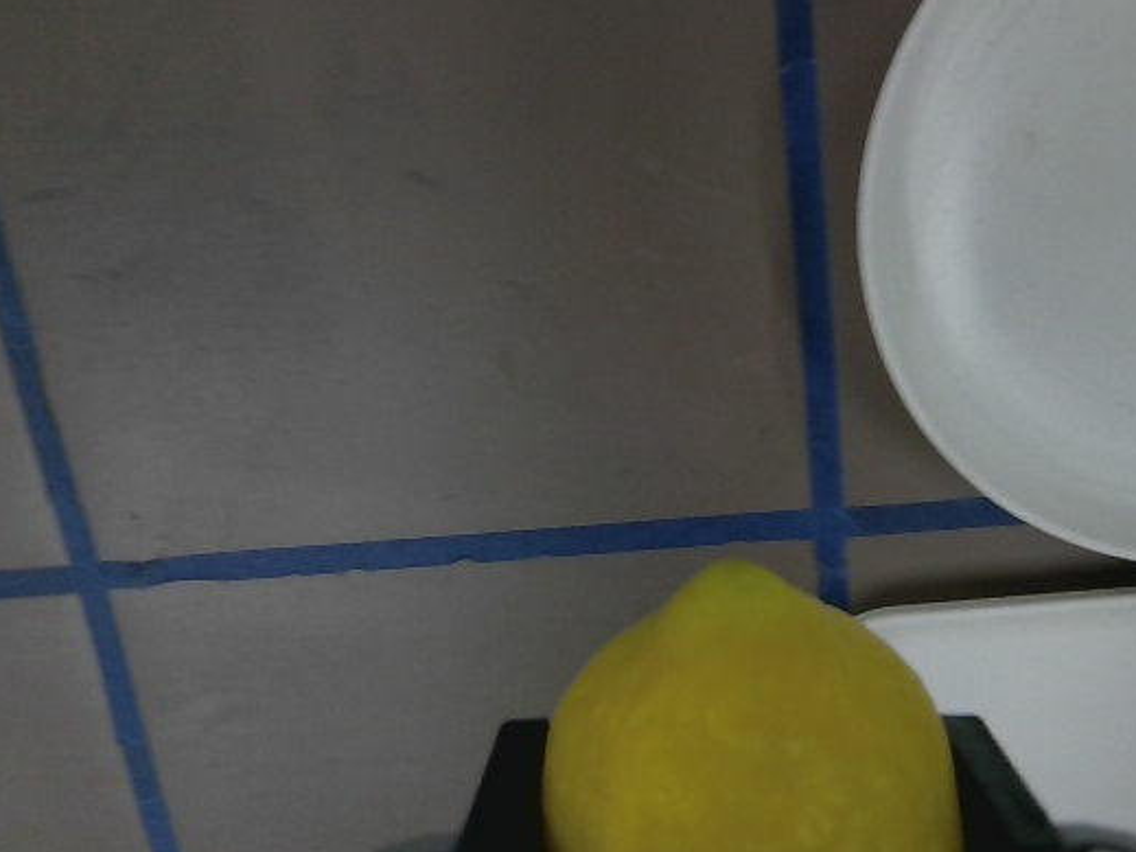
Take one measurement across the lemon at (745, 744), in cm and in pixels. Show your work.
True size ≈ 5.2 cm
Opposite edges: (548, 744), (946, 744)
Size in pixels = 946 − 548 = 398 px
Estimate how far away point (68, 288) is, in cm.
30.2
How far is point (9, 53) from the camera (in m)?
0.28
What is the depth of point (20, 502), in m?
0.32
